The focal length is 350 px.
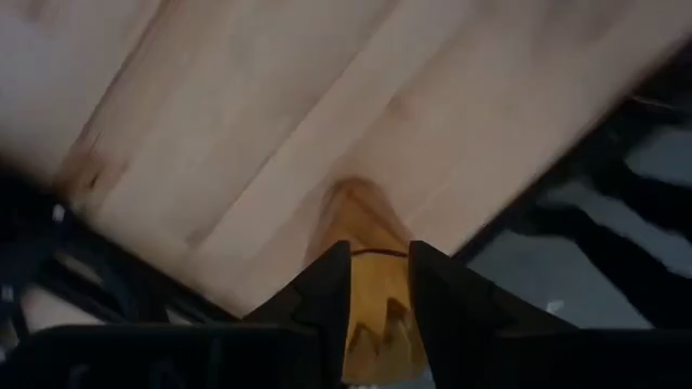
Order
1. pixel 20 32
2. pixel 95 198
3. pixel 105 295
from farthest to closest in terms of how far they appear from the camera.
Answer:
pixel 105 295 > pixel 95 198 > pixel 20 32

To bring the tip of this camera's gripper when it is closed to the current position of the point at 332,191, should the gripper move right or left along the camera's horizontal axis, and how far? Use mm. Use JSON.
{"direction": "left", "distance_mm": 25}

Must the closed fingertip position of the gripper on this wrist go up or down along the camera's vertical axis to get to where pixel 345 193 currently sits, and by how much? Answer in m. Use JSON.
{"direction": "up", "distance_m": 0.022}

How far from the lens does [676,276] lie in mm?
362

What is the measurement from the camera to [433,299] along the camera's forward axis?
83 millimetres

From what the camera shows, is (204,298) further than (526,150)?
Yes

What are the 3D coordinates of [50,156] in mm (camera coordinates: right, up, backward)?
(-265, 37, -308)

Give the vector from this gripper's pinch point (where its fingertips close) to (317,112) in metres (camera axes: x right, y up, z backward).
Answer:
(-0.036, 0.092, -0.190)

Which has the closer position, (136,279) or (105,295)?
(136,279)

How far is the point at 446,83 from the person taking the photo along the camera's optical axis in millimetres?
294

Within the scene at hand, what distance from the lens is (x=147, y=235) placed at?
337 millimetres

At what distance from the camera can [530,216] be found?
0.34 m

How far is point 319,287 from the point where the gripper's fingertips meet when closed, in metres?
0.04

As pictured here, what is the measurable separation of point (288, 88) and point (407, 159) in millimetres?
121

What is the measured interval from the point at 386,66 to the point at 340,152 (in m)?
0.08

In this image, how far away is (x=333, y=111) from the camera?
30.0cm

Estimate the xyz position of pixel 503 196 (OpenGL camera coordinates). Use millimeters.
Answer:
(148, 1, -333)

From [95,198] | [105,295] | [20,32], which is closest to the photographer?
[20,32]

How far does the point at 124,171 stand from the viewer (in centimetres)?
31.4

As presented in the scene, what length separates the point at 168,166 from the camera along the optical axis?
314mm

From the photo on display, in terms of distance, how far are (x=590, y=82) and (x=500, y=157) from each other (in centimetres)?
9.5

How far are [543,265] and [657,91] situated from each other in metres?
0.18

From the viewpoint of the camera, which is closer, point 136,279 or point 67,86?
point 67,86

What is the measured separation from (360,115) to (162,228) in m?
0.22

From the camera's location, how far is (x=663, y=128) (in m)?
0.28

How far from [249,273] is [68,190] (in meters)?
0.18

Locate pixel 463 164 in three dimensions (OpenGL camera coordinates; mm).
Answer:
(106, 30, -320)
